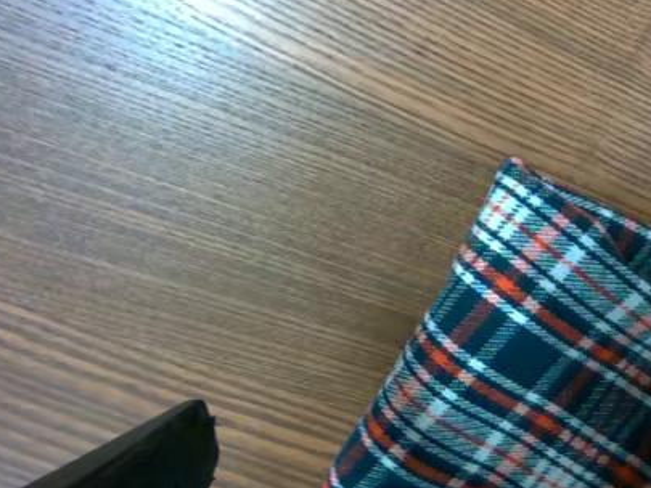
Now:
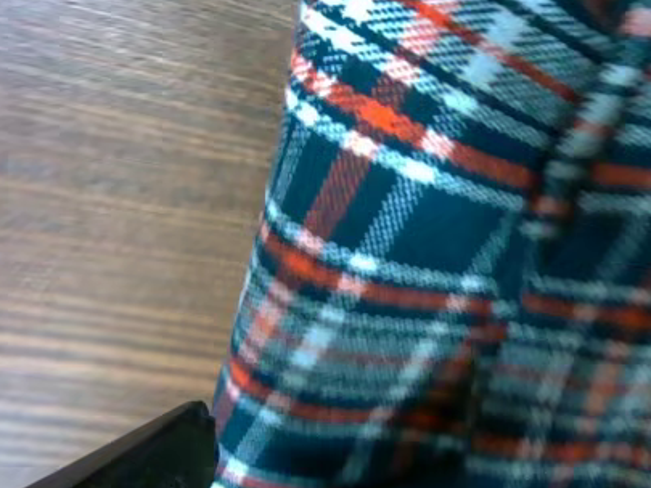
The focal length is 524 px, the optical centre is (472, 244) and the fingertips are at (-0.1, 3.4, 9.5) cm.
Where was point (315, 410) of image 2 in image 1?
[417, 465]
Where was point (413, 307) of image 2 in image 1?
[497, 402]
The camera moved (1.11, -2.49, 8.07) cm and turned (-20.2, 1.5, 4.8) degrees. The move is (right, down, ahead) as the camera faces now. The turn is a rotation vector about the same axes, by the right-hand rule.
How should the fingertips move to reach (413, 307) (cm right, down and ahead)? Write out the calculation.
In image 1: (497, 402)
Lens distortion: small
Corrected for the turn = (497, 402) rotated by (20.2, -1.5, -4.8) degrees = (487, 211)
Disparity in y = 211 − 307 = -96 px
Pixels from centre = 211 − 244 = -33 px
Depth = (focal length × move down − pixels from centre × move ahead) / disparity = (524 × (-2.49) − (-33) × 8.07) / (-96) = (-1304.76 − (-266.31)) / (-96) = -1038.45 / (-96) = 10.8 cm
Right of the camera = (x − centre x) × depth / focal length = (413 − 472) × 10.8 / 524 = -1.2 cm
Down from the camera = (y − centre y) × depth / focal length = (307 − 244) × 10.8 / 524 = 1.3 cm
From the fingertips = (right, down, depth) − fingertips = (-1.2, 1.3, 10.8) − (-0.1, 3.4, 9.5) = (-1.1, -2.1, 1.3) cm
Would the fingertips close on that exact spot? no
